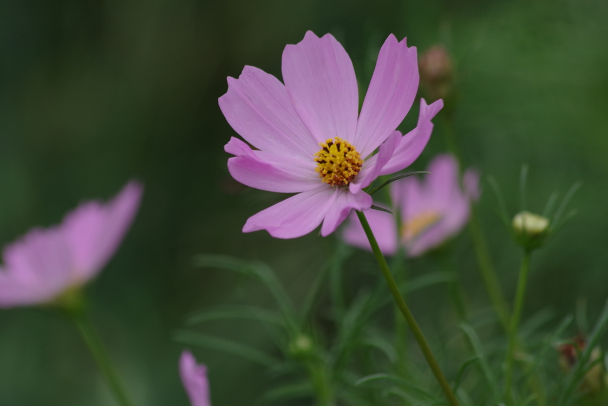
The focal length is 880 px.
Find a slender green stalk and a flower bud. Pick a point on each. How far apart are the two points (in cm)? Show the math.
Slender green stalk: at (398, 313), depth ≈ 32.3 cm
Flower bud: at (436, 72), depth ≈ 33.6 cm
Gap across the image ≈ 9.2 cm
Depth gap = 33.6 - 32.3 = 1.3 cm
Total distance = √(gap across the image² + depth gap²) = √(9.2² + 1.3²) = 9.3 cm
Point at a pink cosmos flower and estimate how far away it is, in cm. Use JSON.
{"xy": [323, 131], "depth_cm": 27.7}
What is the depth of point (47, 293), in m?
0.393
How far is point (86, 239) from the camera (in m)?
0.411
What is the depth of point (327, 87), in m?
0.267
